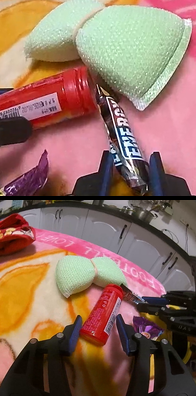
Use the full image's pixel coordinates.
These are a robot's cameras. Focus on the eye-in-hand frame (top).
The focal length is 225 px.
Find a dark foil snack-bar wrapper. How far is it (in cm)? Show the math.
Location: (124, 139)
Edge pixels: (109, 145), (132, 134)
Size in the image = √((132 - 109)² + (145 - 134)²) = 25 px
True size ≈ 1.4 cm
Depth = focal length × true size / size in the image = 225 × 1.4 / 25 = 12.6 cm
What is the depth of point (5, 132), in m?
0.121
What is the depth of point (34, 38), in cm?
17.0
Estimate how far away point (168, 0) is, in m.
0.225
